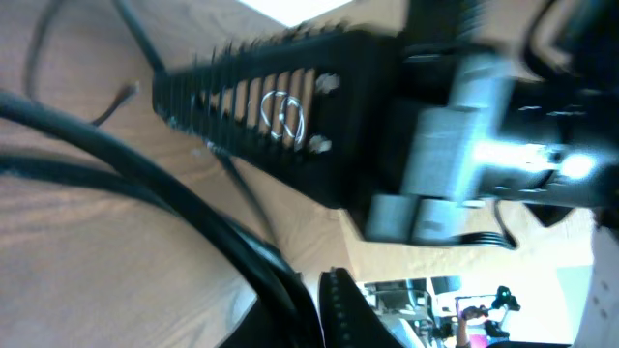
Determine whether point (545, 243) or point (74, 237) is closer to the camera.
Point (74, 237)
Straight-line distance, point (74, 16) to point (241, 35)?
Approximately 36.5 centimeters
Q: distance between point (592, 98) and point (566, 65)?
Approximately 1.7 centimeters
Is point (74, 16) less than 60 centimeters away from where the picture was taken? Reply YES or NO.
YES
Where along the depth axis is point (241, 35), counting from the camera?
Approximately 66.5 centimeters
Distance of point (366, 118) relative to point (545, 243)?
Approximately 94.8 centimeters
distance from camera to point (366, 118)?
Approximately 10.9 centimeters
